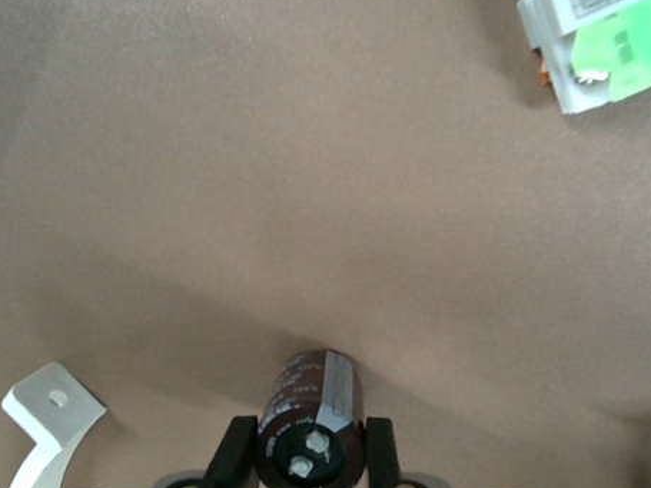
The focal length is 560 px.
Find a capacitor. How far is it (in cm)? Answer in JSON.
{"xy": [309, 454], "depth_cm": 14.7}
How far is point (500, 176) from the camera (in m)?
0.17
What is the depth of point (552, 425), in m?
0.19
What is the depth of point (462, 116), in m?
0.17
